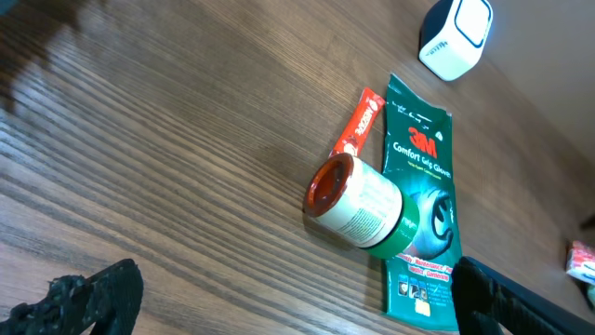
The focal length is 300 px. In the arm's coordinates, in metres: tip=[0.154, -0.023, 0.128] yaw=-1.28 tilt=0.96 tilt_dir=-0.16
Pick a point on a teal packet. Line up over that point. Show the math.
Teal packet: at (418, 140)
Going straight down, the gripper lands at: (188, 280)
Error right in the picture ≈ 0.263 m
Error up in the picture ≈ 0.173 m
Picture right, in the arm's axes = (cos(yaw), sin(yaw)) = (cos(-1.28), sin(-1.28)) = (0.287, -0.958)
Picture up, in the arm's axes = (-sin(yaw), cos(yaw)) = (0.958, 0.287)
Move = error right × picture right + error up × picture up = 0.263 × (0.287, -0.958) + 0.173 × (0.958, 0.287) = (0.241, -0.202) m
Target = tip + move = (0.154, -0.023) + (0.241, -0.202) = (0.395, -0.225) m
Length of the move = √(0.241² + (-0.202)²) = 0.314 m
Lined up before moving (within 0.02 m)? 0.314 ≥ 0.02, so no
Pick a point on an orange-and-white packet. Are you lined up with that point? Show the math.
Orange-and-white packet: at (351, 140)
Going straight down, the gripper lands at: (188, 280)
Error right in the picture ≈ 0.151 m
Error up in the picture ≈ 0.146 m
Picture right, in the arm's axes = (cos(yaw), sin(yaw)) = (cos(-1.28), sin(-1.28)) = (0.287, -0.958)
Picture up, in the arm's axes = (-sin(yaw), cos(yaw)) = (0.958, 0.287)
Move = error right × picture right + error up × picture up = 0.151 × (0.287, -0.958) + 0.146 × (0.958, 0.287) = (0.183, -0.103) m
Target = tip + move = (0.154, -0.023) + (0.183, -0.103) = (0.337, -0.126) m
Length of the move = √(0.183² + (-0.103)²) = 0.210 m
Lined up (within 0.02 m)? 0.210 ≥ 0.02, so no
